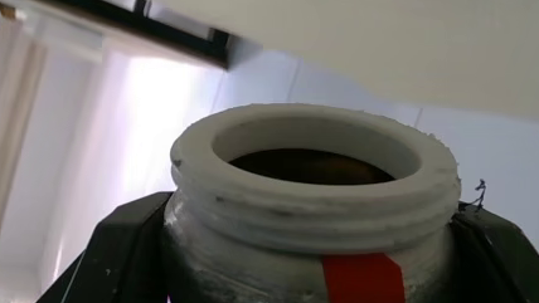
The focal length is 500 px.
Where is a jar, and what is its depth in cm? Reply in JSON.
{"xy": [309, 247], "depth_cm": 6.4}
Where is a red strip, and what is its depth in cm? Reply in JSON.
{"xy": [365, 284], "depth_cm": 6.4}
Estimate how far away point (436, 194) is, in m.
0.067
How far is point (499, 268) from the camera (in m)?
0.068
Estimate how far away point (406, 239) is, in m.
0.067
